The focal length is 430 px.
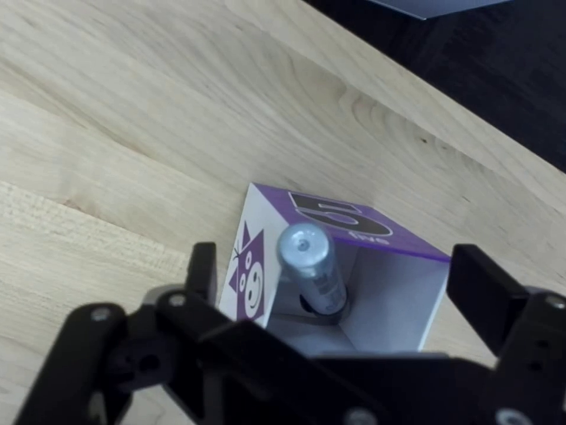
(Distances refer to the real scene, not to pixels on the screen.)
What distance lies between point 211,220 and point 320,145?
0.08 meters

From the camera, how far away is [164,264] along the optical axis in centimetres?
24.5

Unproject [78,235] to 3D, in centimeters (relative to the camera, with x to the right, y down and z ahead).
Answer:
(-11.1, 1.3, 22.8)

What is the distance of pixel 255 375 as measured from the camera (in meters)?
0.08

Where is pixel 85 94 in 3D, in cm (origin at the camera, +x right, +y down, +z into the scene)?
(-9.8, -5.9, 20.9)

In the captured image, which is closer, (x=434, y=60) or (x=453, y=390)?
(x=453, y=390)

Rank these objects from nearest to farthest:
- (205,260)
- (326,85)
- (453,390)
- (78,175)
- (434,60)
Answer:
(453,390) < (205,260) < (78,175) < (326,85) < (434,60)

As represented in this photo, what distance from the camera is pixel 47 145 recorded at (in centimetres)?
21.0

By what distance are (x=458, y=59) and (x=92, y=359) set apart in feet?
4.25

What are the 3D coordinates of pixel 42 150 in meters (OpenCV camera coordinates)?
(-0.121, -0.031, 0.210)

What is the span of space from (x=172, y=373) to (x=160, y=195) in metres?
0.14

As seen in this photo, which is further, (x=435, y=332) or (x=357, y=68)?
(x=435, y=332)

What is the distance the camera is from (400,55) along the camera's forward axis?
1153mm

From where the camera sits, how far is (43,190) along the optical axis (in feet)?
0.71

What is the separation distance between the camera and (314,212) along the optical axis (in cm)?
21.1

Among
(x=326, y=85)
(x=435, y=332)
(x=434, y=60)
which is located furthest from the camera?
(x=434, y=60)

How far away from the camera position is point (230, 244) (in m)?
0.25

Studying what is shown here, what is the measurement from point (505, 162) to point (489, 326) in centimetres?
18.0

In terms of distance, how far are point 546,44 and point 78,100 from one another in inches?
54.65

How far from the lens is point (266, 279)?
18.7 cm

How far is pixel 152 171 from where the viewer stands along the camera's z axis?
228 millimetres

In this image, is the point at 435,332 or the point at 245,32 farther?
the point at 435,332
